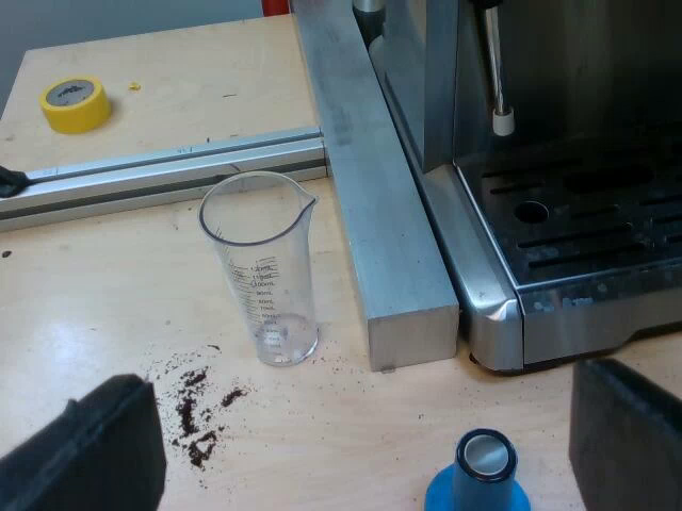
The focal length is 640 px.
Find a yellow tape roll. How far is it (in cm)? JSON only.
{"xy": [75, 103], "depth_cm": 56.3}
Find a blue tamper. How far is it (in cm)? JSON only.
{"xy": [480, 481], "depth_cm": 26.2}
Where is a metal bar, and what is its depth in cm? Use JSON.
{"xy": [403, 281], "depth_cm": 36.4}
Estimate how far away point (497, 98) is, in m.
0.385
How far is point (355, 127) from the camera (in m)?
0.465
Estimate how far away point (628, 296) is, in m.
0.345
